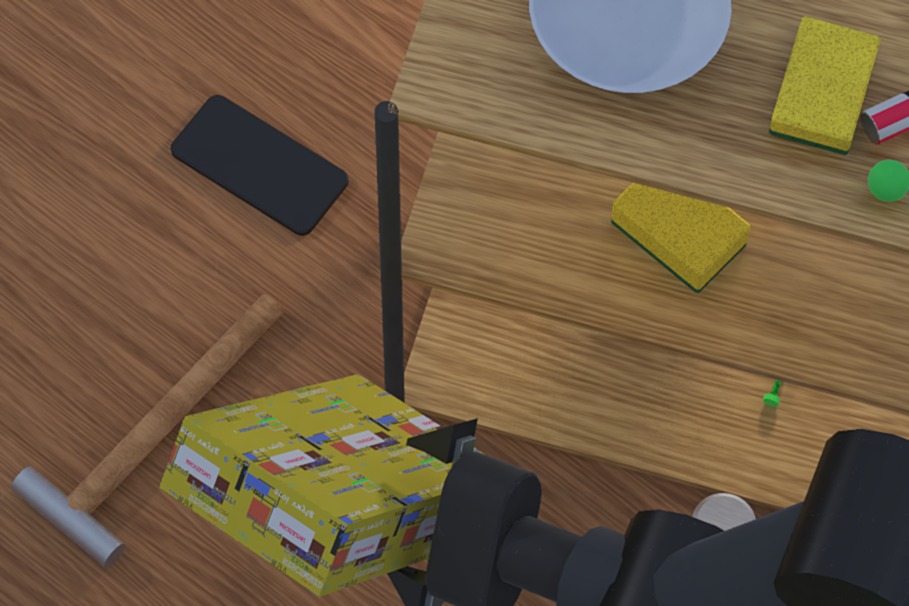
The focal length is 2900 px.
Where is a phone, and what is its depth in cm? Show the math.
Location: (259, 165)
Edges: (190, 121), (329, 208)
Apparent span = √((329 - 190)² + (208 - 121)²) = 164 px
Real span ≈ 15.6 cm
Depth = focal length × real span / apparent span = 2900 × 15.6 / 164 = 275.9 cm
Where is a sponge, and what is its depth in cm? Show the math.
Location: (824, 85)
Edges: (807, 144), (841, 26)
Apparent span = √((841 - 807)² + (144 - 26)²) = 123 px
Real span ≈ 9.2 cm
Depth = focal length × real span / apparent span = 2900 × 9.2 / 123 = 216.9 cm
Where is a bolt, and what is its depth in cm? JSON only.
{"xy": [773, 396], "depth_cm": 254.0}
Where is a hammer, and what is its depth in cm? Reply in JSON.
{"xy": [140, 441], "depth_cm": 251.6}
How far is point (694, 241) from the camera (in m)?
2.283
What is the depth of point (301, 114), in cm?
268.1
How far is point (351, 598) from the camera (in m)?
2.483
